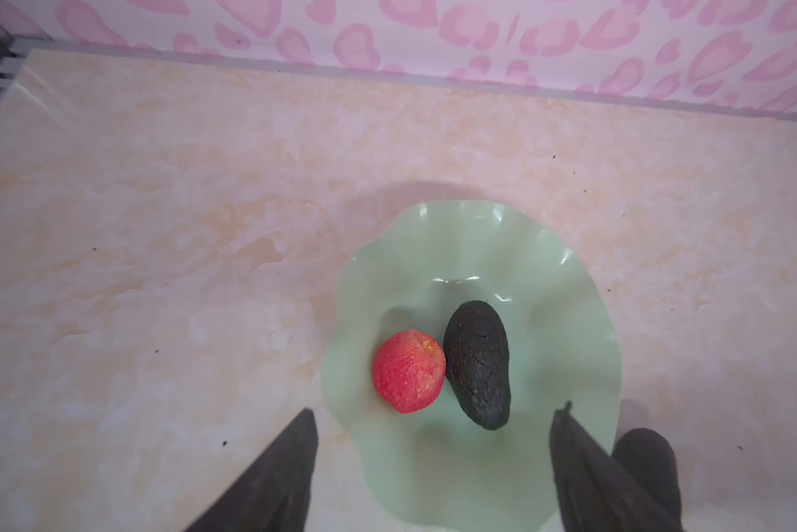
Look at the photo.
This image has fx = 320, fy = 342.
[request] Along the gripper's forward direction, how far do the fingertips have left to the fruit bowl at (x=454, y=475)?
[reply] Approximately 71 mm.
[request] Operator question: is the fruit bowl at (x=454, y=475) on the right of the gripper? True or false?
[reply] true
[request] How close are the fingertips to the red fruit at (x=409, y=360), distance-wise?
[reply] Distance is 137 mm.
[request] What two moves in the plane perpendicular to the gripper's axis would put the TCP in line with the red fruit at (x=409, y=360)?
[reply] The gripper should go 14 mm left and 83 mm down.
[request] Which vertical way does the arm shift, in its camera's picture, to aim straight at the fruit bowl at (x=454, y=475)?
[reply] I'd say down.
